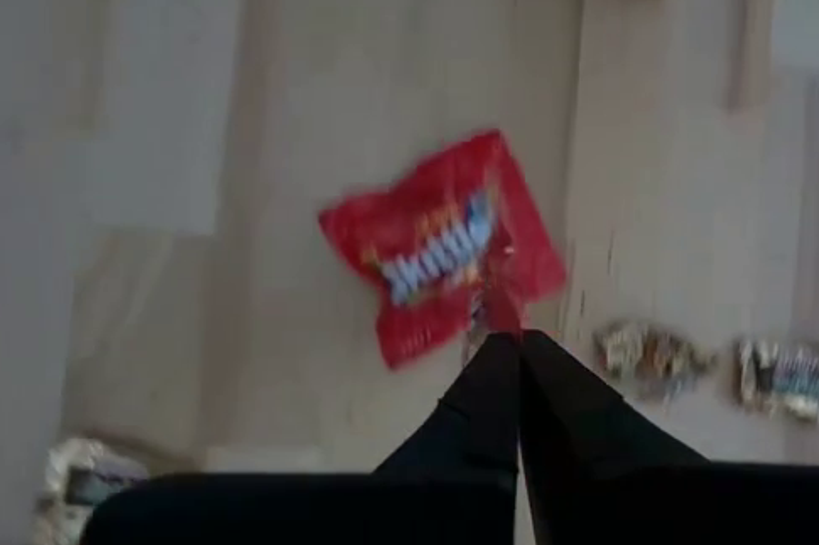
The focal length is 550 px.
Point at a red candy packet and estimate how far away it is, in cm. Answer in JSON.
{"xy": [441, 238], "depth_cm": 20.7}
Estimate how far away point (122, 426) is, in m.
0.20
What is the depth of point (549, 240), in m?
0.23
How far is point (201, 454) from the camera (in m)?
0.20
